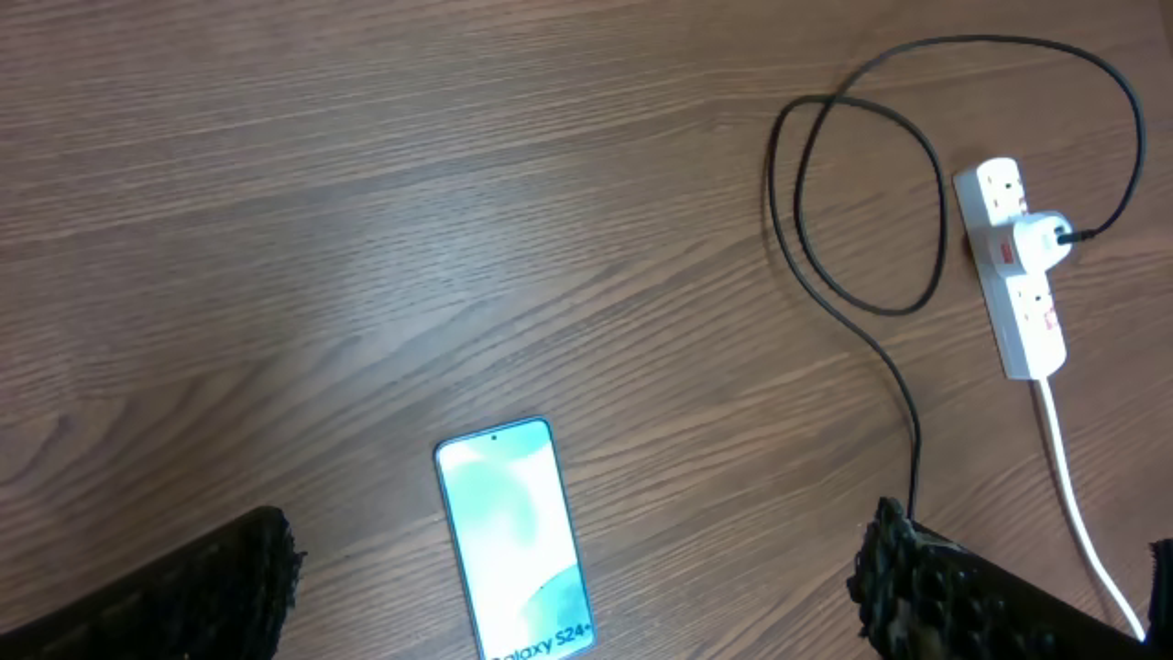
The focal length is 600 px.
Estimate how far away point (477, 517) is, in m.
0.37
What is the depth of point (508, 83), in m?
0.40
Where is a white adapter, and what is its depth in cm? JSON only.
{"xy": [1016, 246], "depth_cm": 50.5}
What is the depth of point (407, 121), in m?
0.38
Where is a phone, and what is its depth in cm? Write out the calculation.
Location: (503, 488)
Edges: (459, 558), (572, 532)
Span in the image = √((572 − 459)² + (558 − 532)²) = 116 px
Actual span ≈ 7.3 cm
Distance = focal length × actual span / span in the image = 600 × 7.3 / 116 = 37.8 cm
